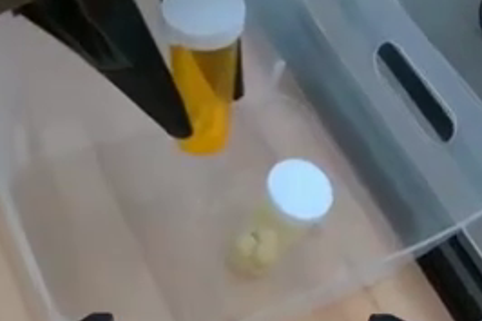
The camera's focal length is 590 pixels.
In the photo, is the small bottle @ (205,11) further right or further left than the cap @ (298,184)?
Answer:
left
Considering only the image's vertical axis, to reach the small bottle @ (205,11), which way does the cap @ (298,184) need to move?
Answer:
up
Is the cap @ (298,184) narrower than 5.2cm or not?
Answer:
yes
